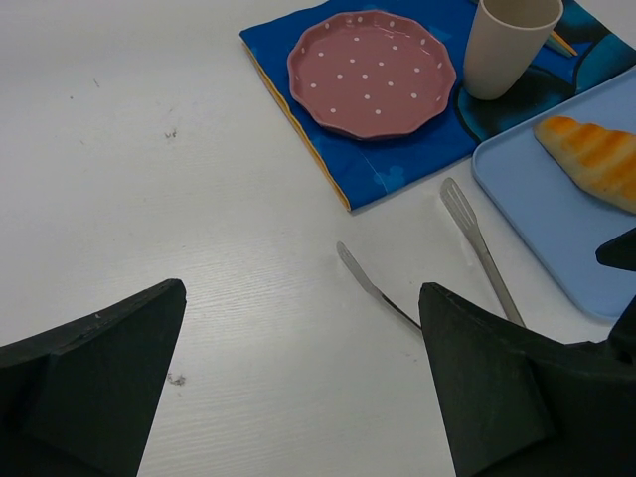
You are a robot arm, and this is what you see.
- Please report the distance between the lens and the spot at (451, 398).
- 11.2 cm
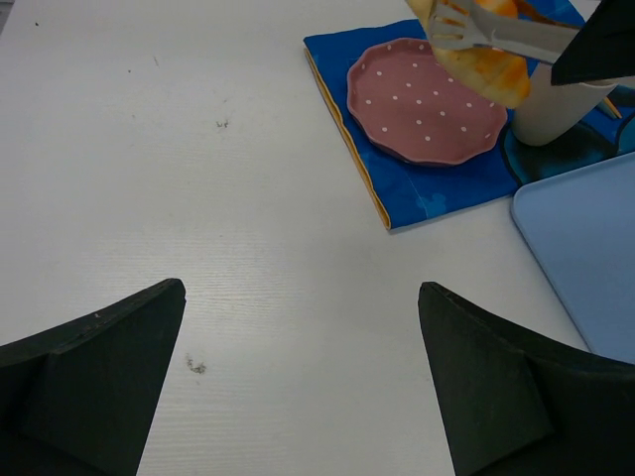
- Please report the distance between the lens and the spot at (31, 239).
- 37.5 cm
